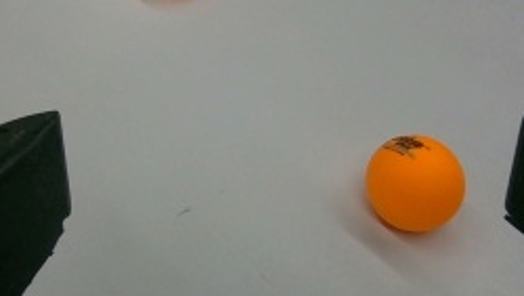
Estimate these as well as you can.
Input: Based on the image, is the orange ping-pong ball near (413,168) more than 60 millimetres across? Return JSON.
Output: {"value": false}
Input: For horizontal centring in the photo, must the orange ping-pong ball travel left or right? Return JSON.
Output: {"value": "left"}
